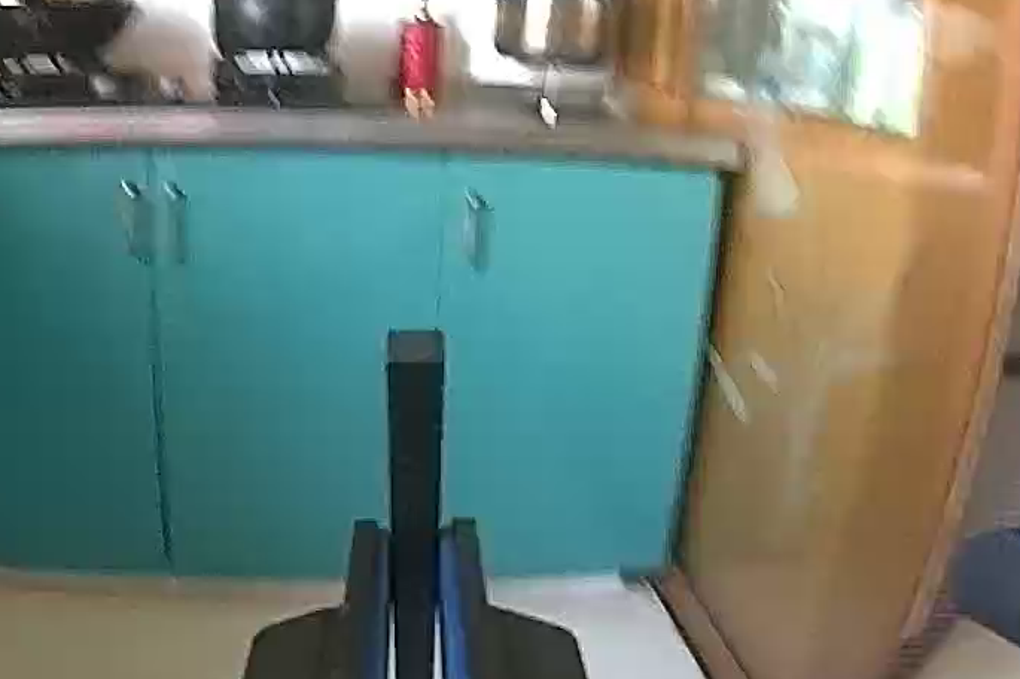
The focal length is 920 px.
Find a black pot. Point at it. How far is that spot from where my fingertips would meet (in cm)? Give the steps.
Where the fingertips would meet: pixel (407, 561), depth ≈ 13.1 cm
Black pot: pixel (261, 17), depth ≈ 139.5 cm
Forward = object depth - fingertip depth = 139.5 - 13.1 = 126.4 cm
Right of the fingertips ≈ -23.7 cm
Down from the fingertips ≈ -52.5 cm
Total distance = sqrt(forward^2 + right^2 + down^2) = sqrt(126.4^2 + (-23.7)^2 + (-52.5)^2) = 138.9 cm
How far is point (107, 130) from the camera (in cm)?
120.1
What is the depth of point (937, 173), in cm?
84.5
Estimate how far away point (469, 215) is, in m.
1.306
